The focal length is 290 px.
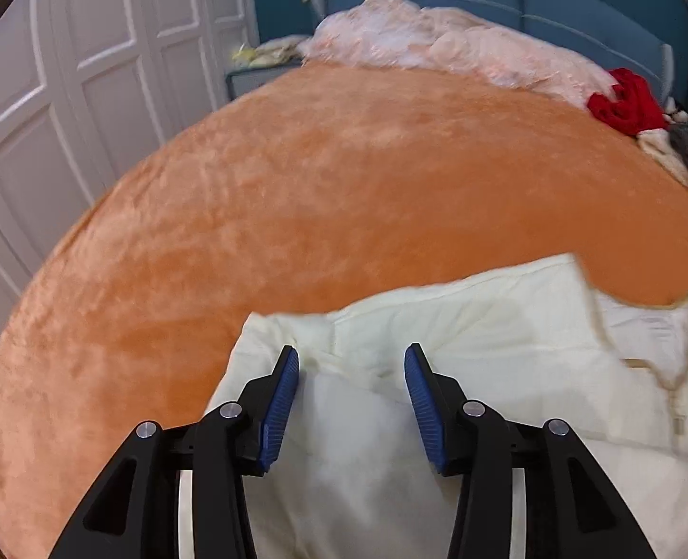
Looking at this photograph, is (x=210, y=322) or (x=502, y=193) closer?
(x=210, y=322)

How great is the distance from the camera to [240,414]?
0.073 m

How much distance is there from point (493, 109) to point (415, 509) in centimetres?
60.0

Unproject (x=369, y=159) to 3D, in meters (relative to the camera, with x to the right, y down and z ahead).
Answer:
(0.026, -0.126, 0.289)

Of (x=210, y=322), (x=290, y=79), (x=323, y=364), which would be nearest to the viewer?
(x=323, y=364)

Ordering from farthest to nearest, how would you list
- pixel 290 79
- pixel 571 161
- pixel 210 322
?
1. pixel 290 79
2. pixel 571 161
3. pixel 210 322

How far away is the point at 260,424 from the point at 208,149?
1.259 ft

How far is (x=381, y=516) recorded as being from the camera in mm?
86

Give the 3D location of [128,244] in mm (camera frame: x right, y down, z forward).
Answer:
(-201, -33, 219)

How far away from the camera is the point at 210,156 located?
0.326 m

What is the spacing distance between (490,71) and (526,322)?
0.877 metres

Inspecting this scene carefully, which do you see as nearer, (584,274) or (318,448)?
(318,448)

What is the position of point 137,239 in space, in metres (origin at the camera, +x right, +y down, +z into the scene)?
(-0.192, -0.037, 0.222)

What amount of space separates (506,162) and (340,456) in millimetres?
339

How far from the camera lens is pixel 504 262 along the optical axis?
0.610ft

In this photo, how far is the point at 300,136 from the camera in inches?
13.49

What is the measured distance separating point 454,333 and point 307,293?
0.089 meters

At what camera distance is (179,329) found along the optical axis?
0.527 feet

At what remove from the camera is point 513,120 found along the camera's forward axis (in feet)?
1.322

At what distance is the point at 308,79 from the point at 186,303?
0.690 metres

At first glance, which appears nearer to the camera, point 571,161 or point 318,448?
point 318,448

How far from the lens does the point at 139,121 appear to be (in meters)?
0.785

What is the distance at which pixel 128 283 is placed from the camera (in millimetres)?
187
